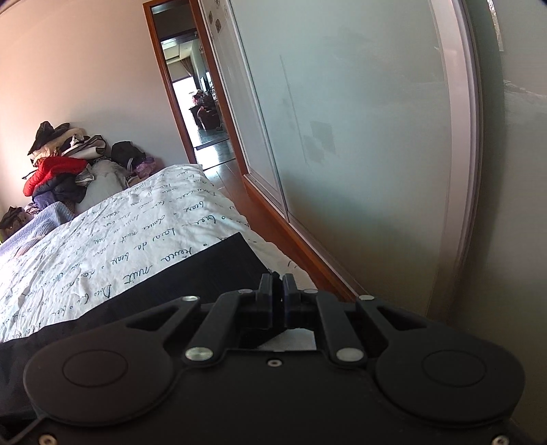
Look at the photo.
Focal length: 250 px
Prompt: What's the distance to the point at (146,38) from the camera position, in centimeters? Number only.
Response: 186

Prompt: What's the distance to the point at (245,179) from the camera position, in centimeters? Number only.
Response: 167

Prompt: What's the distance to the point at (289,199) from the camera position, in centimeters? Number only.
Response: 93

Prompt: What's the distance to the point at (217,164) from the camera position, in centimeters? Number only.
Response: 283

Prompt: What's the distance to the point at (337,216) from the camera position, in centimeters? Number only.
Response: 61

